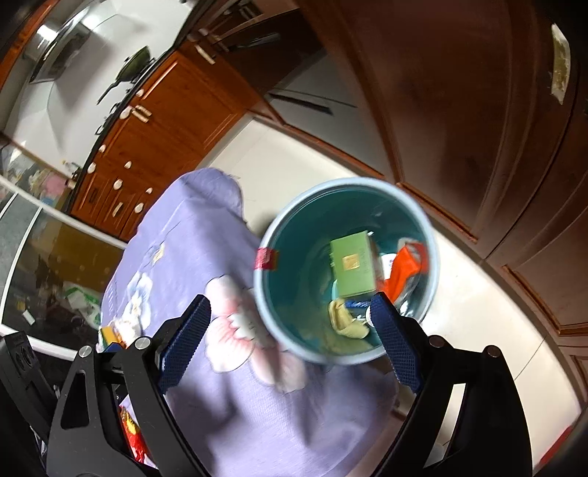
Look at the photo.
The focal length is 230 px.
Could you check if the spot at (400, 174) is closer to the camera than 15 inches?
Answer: no
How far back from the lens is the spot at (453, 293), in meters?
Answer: 0.49 meters
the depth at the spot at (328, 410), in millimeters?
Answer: 196 millimeters
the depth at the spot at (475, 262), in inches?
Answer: 19 inches
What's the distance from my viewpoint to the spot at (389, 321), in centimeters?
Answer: 9 centimeters
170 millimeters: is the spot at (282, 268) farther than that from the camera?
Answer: yes
